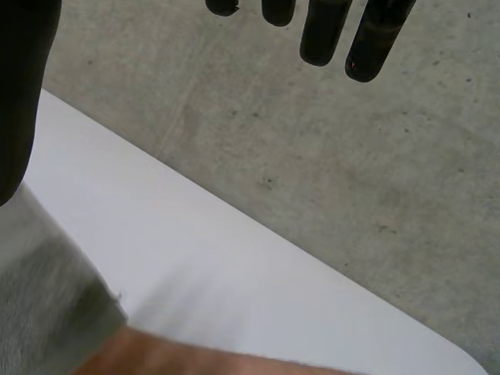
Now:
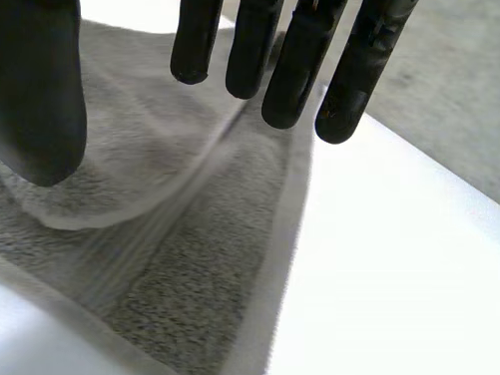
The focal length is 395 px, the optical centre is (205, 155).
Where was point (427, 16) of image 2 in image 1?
[277, 132]
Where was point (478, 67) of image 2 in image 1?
[321, 172]
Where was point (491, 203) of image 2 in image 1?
[346, 285]
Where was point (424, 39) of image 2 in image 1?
[278, 150]
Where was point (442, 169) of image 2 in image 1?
[306, 258]
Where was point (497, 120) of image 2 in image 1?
[341, 213]
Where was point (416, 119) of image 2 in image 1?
[282, 215]
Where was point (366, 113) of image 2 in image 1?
[242, 212]
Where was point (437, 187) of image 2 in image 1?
[300, 281]
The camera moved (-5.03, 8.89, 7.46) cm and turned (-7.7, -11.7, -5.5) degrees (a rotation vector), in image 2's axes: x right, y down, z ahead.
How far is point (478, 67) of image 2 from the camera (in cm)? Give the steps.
Same point in image 1: (321, 172)
Lens distortion: small
Corrected for the turn = (321, 172) rotated by (7.7, 11.7, 5.5) degrees = (416, 134)
Shift in y = 134 − 67 = 67 px
Pixels from centre = 134 − 155 = -21 px
Depth = (focal length × move down − pixels from centre × move ahead) ÷ shift = (395 × 8.89 − (-21) × 7.46) ÷ 67 = (3511.55 − (-156.66)) ÷ 67 = 3668.21 ÷ 67 = 54.7 cm
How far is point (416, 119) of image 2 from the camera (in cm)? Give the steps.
Same point in image 1: (282, 215)
Lens distortion: small
Corrected for the turn = (282, 215) rotated by (7.7, 11.7, 5.5) degrees = (365, 175)
Shift in y = 175 − 119 = 56 px
Pixels from centre = 175 − 155 = 20 px
Depth = (focal length × move down − pixels from centre × move ahead) ÷ shift = (395 × 8.89 − 20 × 7.46) ÷ 56 = (3511.55 − 149.2) ÷ 56 = 3362.35 ÷ 56 = 60.0 cm
